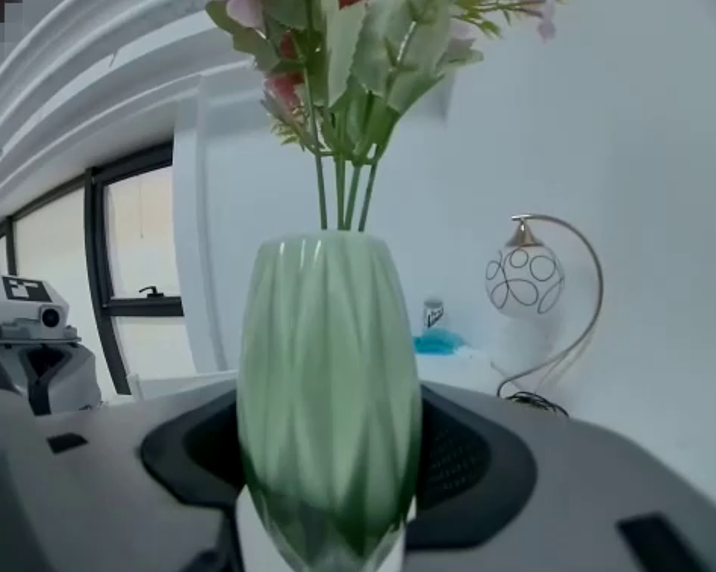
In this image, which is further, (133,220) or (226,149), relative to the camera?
(133,220)

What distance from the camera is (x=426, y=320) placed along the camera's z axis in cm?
80.9

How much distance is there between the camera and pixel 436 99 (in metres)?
0.717

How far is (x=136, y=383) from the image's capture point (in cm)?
41.5

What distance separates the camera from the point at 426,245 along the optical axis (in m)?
0.799

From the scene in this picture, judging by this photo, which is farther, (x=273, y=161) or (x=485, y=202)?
(x=273, y=161)

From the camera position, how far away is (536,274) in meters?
0.301

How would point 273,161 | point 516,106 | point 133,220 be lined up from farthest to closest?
point 133,220 → point 273,161 → point 516,106

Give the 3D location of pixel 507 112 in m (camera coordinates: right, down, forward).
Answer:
(0.386, -0.417, 0.431)

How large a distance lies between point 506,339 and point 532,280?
0.366 metres

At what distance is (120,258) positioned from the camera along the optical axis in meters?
0.948

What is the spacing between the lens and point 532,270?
0.999ft

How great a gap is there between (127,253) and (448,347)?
171.0 centimetres

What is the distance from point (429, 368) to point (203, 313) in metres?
0.802

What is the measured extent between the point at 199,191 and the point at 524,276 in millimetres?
960

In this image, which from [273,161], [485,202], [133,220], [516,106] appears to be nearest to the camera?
[516,106]

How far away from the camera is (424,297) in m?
0.826

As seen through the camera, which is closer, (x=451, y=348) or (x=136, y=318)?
(x=451, y=348)

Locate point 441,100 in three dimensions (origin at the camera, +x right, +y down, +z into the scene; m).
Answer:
(0.343, -0.708, 0.714)

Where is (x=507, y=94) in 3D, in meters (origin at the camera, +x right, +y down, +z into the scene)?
(0.384, -0.457, 0.406)

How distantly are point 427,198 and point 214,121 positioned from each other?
2.863ft

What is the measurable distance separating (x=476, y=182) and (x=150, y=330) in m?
1.750

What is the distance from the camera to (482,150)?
0.578 metres
